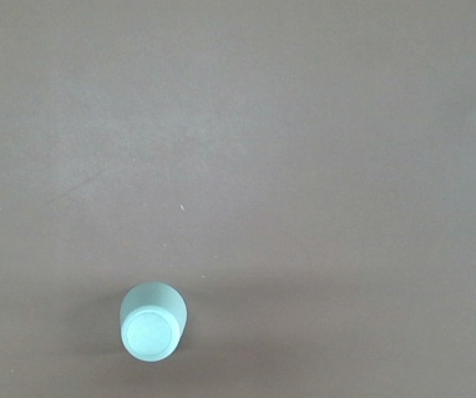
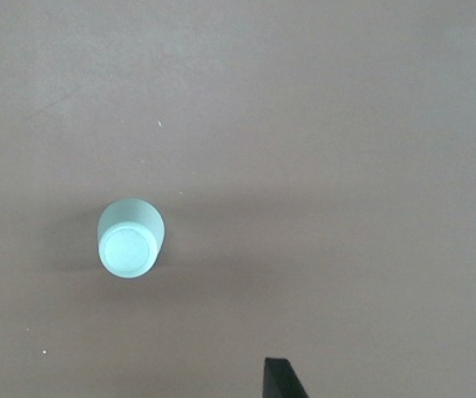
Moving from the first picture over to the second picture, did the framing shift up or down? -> down
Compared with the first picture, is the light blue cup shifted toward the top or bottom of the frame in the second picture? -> top
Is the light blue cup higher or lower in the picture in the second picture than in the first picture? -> higher
